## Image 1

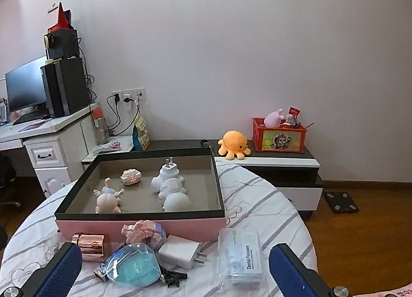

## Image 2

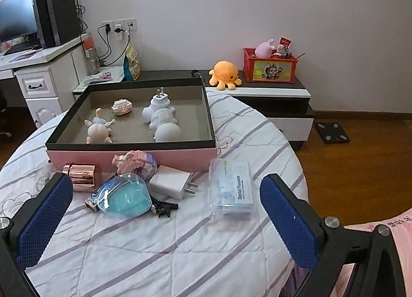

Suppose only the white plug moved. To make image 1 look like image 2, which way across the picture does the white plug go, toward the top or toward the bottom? Toward the top
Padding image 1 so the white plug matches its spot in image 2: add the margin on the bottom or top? Bottom
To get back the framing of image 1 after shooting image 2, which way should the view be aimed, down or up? Up
